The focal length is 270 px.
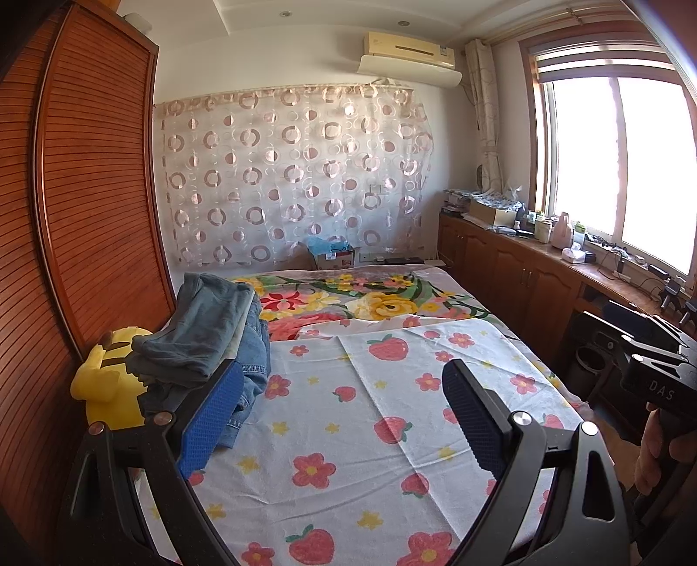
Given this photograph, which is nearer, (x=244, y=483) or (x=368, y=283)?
(x=244, y=483)

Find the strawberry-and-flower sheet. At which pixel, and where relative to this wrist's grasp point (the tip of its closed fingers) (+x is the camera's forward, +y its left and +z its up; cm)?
[370,436], offset (19.3, -3.9, -15.5)

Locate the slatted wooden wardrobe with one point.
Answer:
[96,196]

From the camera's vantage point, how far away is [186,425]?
0.067 meters

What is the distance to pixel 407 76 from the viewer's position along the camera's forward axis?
1622 mm

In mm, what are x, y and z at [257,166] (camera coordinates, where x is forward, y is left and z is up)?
(1835, 652, 976)

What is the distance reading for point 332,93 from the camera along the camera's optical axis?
1680 millimetres

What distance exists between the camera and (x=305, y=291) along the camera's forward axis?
1.362m

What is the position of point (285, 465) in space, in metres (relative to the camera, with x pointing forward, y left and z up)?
(0.280, 0.070, -0.212)

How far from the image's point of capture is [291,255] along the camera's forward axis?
2.169 metres

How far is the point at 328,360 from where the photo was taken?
1.542 ft

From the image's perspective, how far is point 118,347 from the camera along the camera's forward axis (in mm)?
536

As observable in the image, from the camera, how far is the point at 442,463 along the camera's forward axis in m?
0.272

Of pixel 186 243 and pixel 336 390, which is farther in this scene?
pixel 186 243

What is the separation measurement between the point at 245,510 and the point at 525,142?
7.863 ft

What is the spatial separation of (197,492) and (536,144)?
2375 millimetres

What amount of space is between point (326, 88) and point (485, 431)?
2.300 m

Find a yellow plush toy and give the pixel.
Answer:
(109, 388)

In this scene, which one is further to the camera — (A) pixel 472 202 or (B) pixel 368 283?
(A) pixel 472 202

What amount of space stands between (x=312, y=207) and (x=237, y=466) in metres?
2.003
